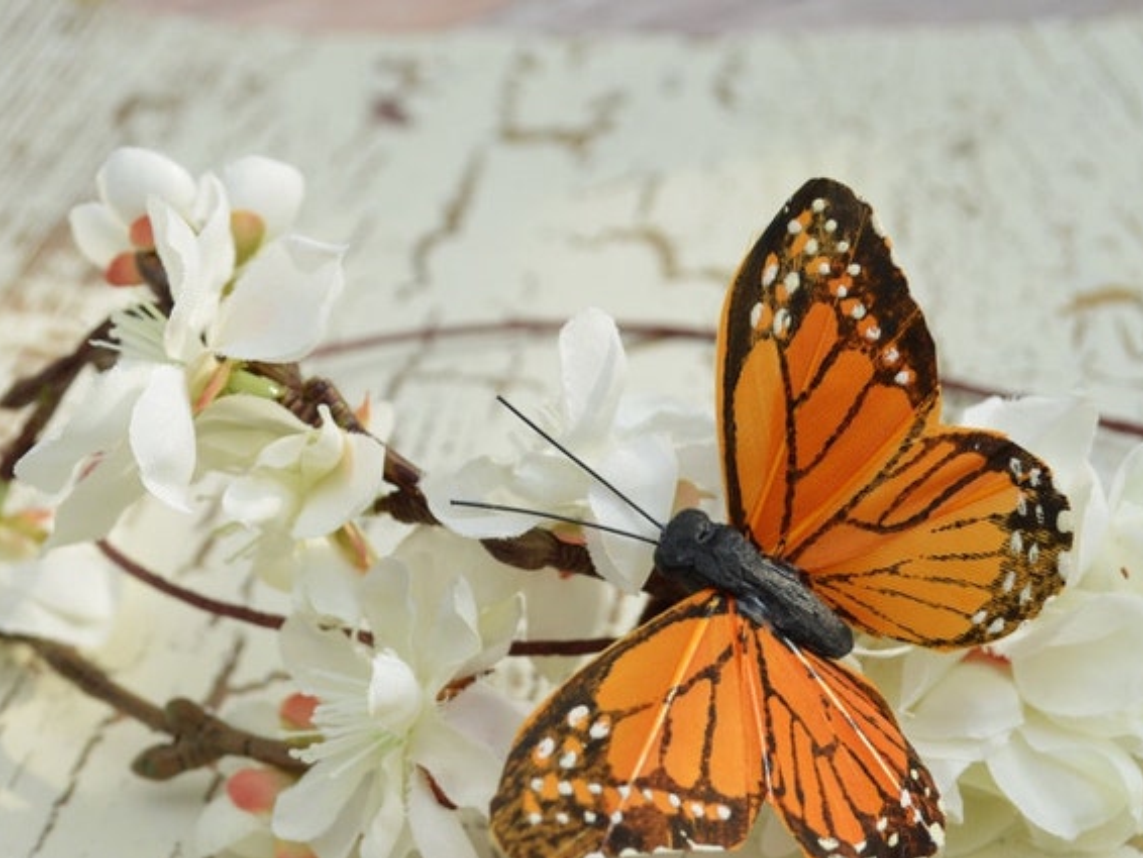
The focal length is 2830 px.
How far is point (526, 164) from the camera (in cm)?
50.2
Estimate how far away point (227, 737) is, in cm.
33.8
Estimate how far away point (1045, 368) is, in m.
0.43
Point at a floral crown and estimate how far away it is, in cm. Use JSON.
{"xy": [534, 554], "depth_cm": 31.2}
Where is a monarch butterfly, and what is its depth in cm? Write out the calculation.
Pixel: (794, 586)
Opposite edges: (685, 846), (903, 277)
Span in pixels = sqrt((903 - 685)^2 + (846 - 277)^2) = 609 px
True span ≈ 6.4 cm
Distance from the camera = focal length * true span / span in pixels = 2830 * 6.4 / 609 = 29.7 cm
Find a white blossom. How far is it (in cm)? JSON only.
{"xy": [1077, 659], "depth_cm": 31.4}
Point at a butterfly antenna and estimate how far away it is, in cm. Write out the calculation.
Pixel: (552, 517)
Opposite edges: (449, 499), (659, 544)
Span in pixels = sqrt((659 - 449)^2 + (544 - 499)^2) = 215 px
True span ≈ 2.3 cm
Distance from the camera = focal length * true span / span in pixels = 2830 * 2.3 / 215 = 30.3 cm
